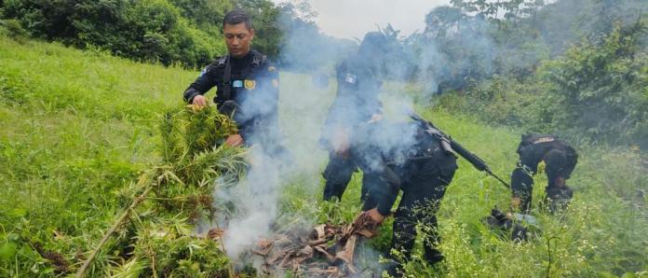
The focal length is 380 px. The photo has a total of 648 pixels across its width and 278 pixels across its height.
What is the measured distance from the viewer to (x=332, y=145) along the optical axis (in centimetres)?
394

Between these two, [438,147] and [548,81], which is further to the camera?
[548,81]

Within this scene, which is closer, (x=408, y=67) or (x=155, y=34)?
(x=408, y=67)

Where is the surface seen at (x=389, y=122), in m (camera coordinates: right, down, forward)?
(0.59, -0.15, 3.37)

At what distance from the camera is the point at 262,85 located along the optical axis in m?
3.34

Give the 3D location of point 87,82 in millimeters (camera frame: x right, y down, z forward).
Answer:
(-4453, -1059, 7098)

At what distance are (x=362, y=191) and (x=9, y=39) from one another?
36.4ft

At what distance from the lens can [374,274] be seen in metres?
2.72

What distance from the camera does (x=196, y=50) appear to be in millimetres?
16516

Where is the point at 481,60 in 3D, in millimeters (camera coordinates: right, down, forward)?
(4012, -2000, 9602)

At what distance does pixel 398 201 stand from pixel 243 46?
2.74 m

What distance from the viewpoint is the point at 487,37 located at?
9711 millimetres

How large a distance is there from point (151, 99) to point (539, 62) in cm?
1141

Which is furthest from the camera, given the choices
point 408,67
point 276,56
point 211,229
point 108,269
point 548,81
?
point 548,81

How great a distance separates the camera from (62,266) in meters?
2.05

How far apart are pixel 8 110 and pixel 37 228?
303 centimetres

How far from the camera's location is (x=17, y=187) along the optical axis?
3166 millimetres

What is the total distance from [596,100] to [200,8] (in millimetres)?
17532

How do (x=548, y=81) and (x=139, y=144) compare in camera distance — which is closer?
(x=139, y=144)

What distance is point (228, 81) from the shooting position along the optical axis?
3.32 meters

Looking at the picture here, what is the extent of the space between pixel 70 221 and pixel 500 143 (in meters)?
8.93

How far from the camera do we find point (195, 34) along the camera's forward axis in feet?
56.0

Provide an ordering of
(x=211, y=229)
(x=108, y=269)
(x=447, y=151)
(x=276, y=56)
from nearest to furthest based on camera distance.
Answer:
(x=108, y=269)
(x=211, y=229)
(x=447, y=151)
(x=276, y=56)
